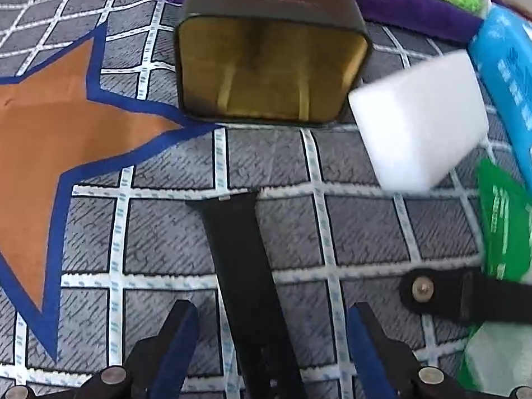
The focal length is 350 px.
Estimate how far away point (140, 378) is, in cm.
7.4
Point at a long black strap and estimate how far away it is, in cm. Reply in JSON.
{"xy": [261, 337], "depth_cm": 12.1}
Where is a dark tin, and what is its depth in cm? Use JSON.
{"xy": [273, 57], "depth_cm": 13.0}
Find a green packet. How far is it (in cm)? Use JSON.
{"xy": [502, 225], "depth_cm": 15.2}
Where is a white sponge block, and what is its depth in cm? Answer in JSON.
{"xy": [424, 125], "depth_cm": 13.5}
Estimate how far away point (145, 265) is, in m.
0.127
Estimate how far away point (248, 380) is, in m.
0.115
